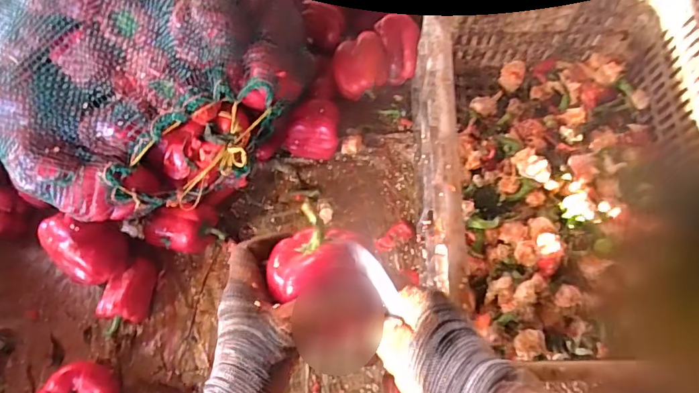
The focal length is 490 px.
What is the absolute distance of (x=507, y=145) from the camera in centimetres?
73.1

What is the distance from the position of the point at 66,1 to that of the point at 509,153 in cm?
62.9

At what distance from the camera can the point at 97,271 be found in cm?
69.5

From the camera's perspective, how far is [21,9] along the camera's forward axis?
632mm

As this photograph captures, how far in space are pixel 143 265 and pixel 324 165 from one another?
1.065 feet

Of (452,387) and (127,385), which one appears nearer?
(452,387)

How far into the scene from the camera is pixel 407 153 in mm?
822

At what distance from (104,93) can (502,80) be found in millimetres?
600

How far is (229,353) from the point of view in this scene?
328 millimetres

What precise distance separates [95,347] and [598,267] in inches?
28.10

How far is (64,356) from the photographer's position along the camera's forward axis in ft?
2.46

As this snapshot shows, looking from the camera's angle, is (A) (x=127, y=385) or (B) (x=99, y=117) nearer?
(B) (x=99, y=117)

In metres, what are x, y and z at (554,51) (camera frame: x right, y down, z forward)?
(0.333, -0.236, 0.805)

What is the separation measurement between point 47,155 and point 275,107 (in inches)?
11.65

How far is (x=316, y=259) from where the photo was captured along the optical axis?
366mm

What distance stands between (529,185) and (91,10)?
623 millimetres

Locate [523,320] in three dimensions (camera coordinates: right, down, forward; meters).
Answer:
(0.229, 0.162, 0.650)

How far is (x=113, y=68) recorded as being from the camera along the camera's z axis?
0.65 metres

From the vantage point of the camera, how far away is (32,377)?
736mm

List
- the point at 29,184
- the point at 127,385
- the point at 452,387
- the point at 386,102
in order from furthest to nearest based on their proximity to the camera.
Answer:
1. the point at 386,102
2. the point at 127,385
3. the point at 29,184
4. the point at 452,387

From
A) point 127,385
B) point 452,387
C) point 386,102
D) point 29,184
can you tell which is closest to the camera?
point 452,387

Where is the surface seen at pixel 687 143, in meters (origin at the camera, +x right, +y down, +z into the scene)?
(0.445, -0.070, 0.651)

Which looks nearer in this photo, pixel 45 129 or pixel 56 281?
pixel 45 129
